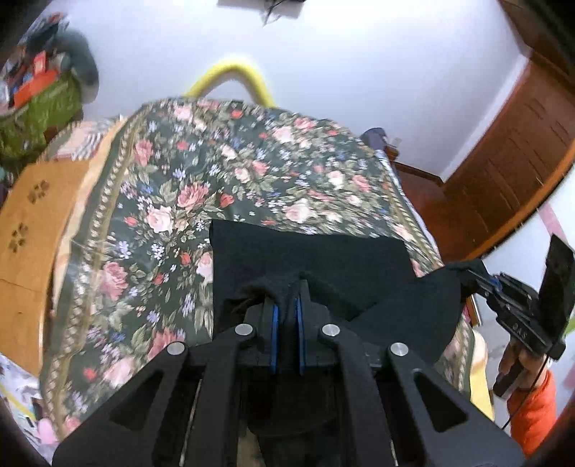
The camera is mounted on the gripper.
Would you say the point at [422, 69] or the point at [452, 259] is farther from the camera?
the point at [452, 259]
Quick one: depth of the point at [450, 131]? No need to be exact. Spell it out.
one hundred forty-four centimetres
Between the point at [413, 140] and the point at [212, 159], how far is it? No need to be exact. Spell it out.
one hundred seventy-six centimetres
I'd like the distance from the camera to the point at [402, 77]. No need to be exact. Spell it out.
one hundred five centimetres
Quick check: how far is the point at [402, 77] from the point at [452, 259]? No need to be exact. Spell it out.
one hundred thirty-five centimetres
Now find how far the point at [422, 69] is from the point at [450, 131]. No need to be exact. Spell it out.
seventy-four centimetres
